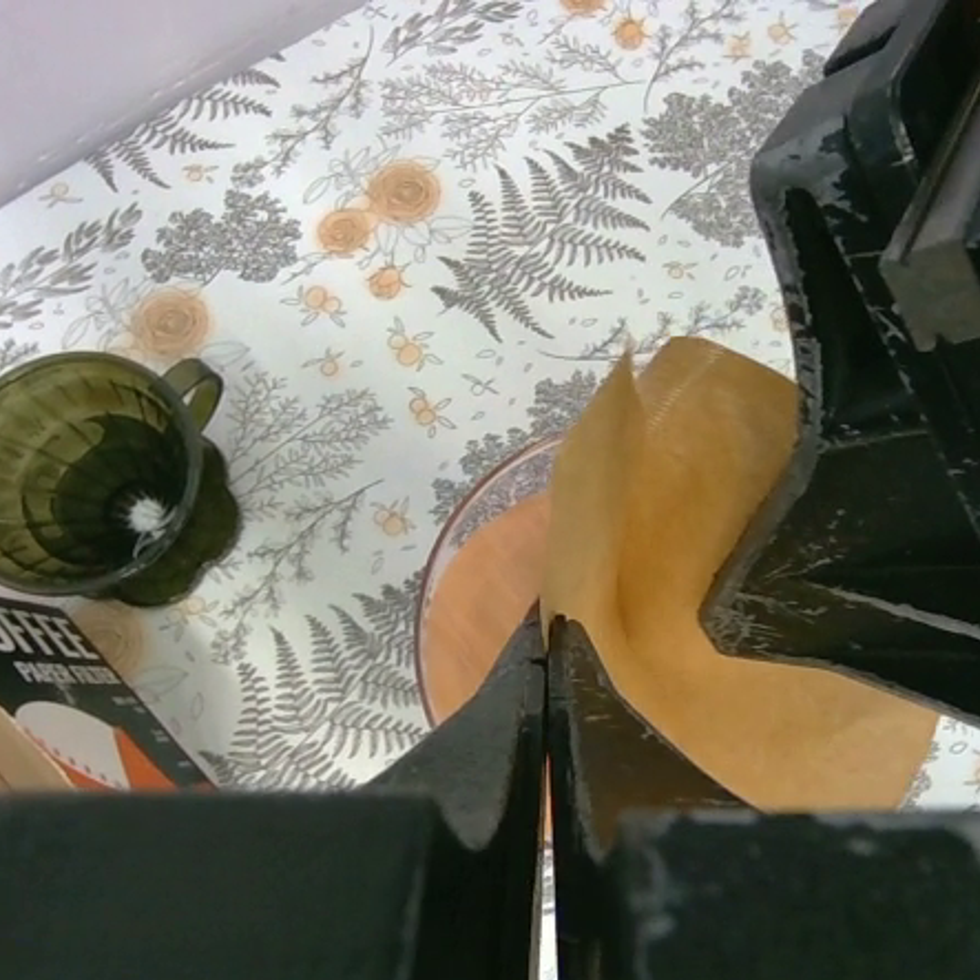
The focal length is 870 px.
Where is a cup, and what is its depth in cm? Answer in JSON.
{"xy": [82, 481], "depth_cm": 41.0}
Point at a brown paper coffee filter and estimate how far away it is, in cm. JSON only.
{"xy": [675, 452], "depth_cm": 17.4}
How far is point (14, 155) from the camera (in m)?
0.46
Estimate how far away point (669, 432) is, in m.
0.17
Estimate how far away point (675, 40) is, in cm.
52.5
